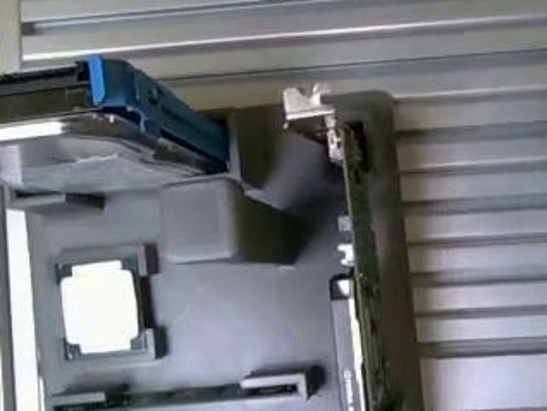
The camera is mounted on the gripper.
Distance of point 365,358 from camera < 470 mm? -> yes
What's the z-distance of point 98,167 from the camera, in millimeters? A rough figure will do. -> 313
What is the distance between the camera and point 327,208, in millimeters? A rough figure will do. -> 371
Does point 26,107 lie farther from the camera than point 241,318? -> no
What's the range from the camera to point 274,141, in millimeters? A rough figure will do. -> 382
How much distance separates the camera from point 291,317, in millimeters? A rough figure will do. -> 369
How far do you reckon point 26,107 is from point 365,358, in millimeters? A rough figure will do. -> 163
